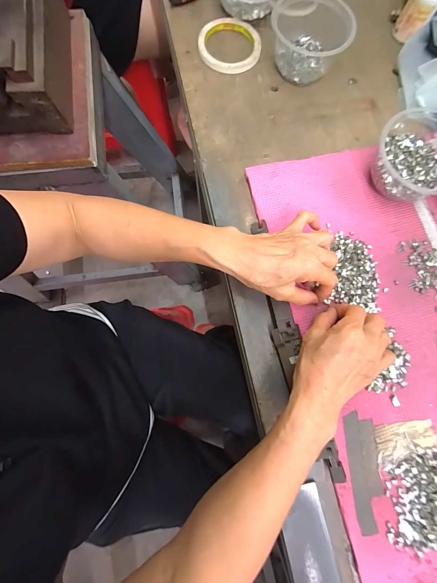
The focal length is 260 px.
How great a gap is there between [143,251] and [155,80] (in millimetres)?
980

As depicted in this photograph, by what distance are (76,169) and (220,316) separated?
2.291 feet

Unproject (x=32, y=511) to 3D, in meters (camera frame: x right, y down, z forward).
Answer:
(-0.131, 0.155, 0.199)

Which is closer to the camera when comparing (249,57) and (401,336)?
(401,336)

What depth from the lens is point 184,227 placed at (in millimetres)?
293

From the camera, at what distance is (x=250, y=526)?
235 mm

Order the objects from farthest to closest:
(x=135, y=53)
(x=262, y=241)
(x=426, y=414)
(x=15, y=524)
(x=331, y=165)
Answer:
(x=135, y=53)
(x=331, y=165)
(x=426, y=414)
(x=262, y=241)
(x=15, y=524)

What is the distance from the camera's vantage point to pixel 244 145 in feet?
1.256

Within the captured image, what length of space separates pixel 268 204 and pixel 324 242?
0.324 ft

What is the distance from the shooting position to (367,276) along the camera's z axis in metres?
0.335

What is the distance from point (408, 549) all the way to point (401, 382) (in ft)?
0.562

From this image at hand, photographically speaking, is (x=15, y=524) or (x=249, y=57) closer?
(x=15, y=524)

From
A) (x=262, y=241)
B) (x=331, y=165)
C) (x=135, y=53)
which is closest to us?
(x=262, y=241)

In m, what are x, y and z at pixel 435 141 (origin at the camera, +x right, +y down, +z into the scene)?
(0.325, -0.225, 0.374)

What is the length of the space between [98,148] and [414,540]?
678 millimetres

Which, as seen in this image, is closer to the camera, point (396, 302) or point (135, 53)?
point (396, 302)

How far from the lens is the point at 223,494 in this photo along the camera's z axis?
0.860 ft

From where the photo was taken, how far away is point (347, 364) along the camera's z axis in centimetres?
25.1

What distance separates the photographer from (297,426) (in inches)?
9.69

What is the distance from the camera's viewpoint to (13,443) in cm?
19.2

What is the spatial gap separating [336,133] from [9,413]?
49.9cm

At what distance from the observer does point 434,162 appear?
33.7 centimetres

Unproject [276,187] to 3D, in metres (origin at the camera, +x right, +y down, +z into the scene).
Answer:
(0.082, -0.146, 0.359)
